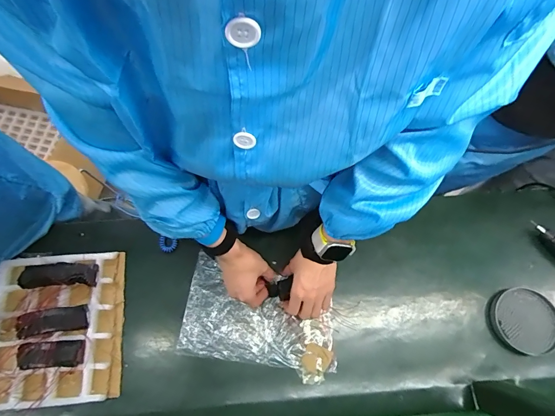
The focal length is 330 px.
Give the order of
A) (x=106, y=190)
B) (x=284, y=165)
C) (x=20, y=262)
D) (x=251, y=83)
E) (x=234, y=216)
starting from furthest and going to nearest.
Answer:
(x=106, y=190) > (x=20, y=262) > (x=234, y=216) > (x=284, y=165) > (x=251, y=83)

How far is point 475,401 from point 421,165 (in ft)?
1.545

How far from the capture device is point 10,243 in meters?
0.614

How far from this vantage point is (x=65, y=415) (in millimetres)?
546

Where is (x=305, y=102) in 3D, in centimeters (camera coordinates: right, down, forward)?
(2.2, -8.4, 26.2)

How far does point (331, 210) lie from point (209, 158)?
0.649 feet

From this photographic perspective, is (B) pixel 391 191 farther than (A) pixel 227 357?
No

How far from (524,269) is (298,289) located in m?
0.477

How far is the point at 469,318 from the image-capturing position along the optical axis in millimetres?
609

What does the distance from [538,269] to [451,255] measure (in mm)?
188

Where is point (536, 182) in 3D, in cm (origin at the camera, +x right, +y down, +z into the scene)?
(57.5, -5.7, 73.2)

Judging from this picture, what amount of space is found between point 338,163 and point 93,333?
53.0cm

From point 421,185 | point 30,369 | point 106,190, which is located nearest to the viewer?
point 421,185

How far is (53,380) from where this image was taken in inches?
21.17

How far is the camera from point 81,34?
199mm

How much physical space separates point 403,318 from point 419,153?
0.390 metres

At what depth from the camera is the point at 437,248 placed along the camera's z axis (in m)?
0.663

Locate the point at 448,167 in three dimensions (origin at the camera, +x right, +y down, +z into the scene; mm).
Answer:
(190, -45, 367)

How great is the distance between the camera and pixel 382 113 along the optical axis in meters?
0.234

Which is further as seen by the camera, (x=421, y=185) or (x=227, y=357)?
(x=227, y=357)

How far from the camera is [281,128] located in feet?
0.931

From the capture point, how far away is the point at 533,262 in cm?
67.5

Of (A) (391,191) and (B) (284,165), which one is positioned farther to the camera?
(A) (391,191)
